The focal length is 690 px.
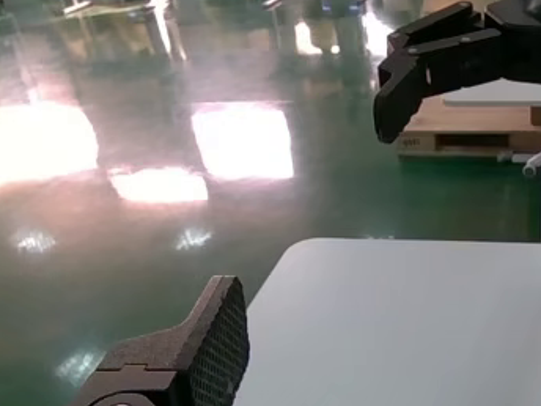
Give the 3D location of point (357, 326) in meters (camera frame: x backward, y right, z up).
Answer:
(-0.850, 0.111, -0.155)

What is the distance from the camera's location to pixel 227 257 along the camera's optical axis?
277.9 cm

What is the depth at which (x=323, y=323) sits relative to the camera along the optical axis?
0.865 m

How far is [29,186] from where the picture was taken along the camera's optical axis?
3.541 m

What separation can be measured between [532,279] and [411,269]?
172 millimetres

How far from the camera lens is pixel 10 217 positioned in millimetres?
3282

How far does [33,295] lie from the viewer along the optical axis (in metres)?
2.710

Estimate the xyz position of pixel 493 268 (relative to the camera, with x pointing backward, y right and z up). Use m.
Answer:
(-0.942, 0.319, -0.092)

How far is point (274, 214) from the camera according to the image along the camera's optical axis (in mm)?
3036

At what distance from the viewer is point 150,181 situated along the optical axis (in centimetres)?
345.3

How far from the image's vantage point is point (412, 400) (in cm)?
72.6

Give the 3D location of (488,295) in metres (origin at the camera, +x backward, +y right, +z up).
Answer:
(-0.882, 0.293, -0.123)

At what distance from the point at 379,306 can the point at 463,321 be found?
0.369ft

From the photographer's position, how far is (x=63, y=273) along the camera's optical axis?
9.286 feet
